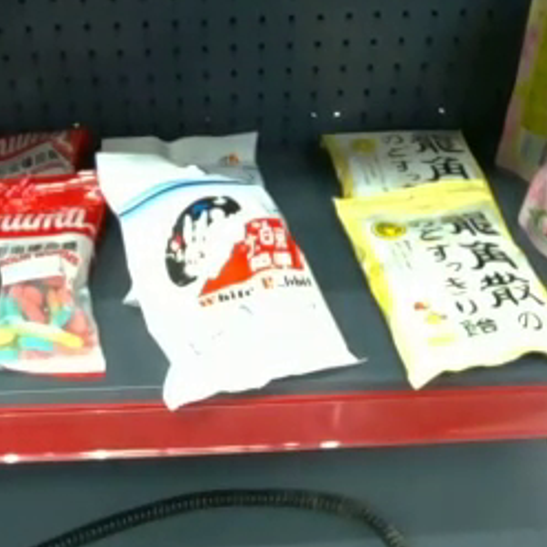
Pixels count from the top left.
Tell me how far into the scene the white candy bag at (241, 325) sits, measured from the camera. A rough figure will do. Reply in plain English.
457 mm, roughly.

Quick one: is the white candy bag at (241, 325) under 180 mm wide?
yes

